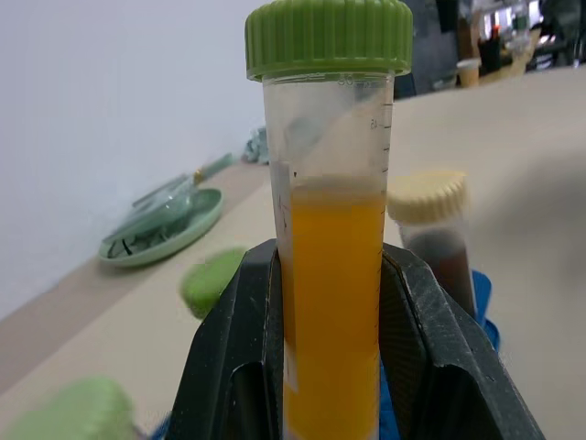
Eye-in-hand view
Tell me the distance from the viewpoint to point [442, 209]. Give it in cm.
Looks like 13.8 cm.
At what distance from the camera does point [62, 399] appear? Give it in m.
About 0.109 m from the camera.
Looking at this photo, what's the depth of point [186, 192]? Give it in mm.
About 510 mm.
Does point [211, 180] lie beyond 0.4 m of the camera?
Yep.
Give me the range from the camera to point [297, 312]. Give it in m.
Close to 0.082 m.
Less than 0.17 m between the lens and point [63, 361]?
Nope.
